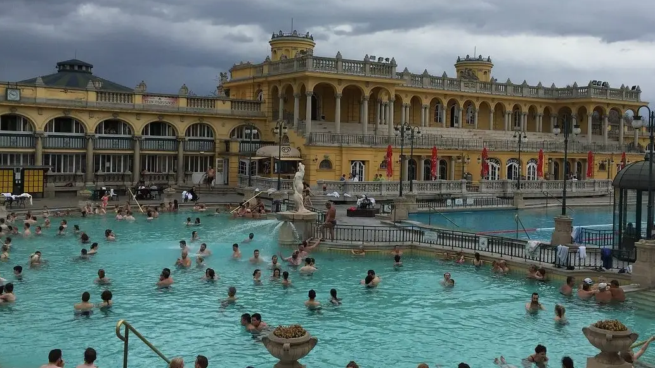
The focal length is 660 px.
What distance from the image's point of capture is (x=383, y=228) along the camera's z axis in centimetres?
2642

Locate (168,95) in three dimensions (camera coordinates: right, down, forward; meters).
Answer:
(-11.50, -6.39, 48.52)

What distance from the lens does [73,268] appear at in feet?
72.8

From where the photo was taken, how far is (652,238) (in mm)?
21140

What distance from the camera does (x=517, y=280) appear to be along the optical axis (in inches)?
819

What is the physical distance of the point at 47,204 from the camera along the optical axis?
38.0 metres

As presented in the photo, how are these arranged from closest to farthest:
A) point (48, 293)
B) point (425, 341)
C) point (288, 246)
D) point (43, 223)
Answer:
point (425, 341)
point (48, 293)
point (288, 246)
point (43, 223)

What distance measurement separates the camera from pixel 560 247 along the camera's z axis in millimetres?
21124

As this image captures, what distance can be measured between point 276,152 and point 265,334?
1222 inches

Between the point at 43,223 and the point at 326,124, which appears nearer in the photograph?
the point at 43,223

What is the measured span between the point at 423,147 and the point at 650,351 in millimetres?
37308

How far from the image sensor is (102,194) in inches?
1632

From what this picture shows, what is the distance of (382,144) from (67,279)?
30.7m

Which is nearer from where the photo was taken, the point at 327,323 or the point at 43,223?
the point at 327,323

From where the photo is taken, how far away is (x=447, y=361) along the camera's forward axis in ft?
44.7

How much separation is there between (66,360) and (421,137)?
39.8 metres

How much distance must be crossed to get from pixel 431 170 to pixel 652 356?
116 feet

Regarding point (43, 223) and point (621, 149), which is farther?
point (621, 149)

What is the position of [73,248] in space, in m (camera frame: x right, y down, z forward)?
(-9.69, 2.47, 25.82)

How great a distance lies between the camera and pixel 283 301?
18449mm

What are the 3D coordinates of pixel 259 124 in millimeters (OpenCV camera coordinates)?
(-5342, -4670, 52123)

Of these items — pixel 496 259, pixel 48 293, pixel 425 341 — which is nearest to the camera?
pixel 425 341

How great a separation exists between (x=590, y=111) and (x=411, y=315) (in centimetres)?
5172
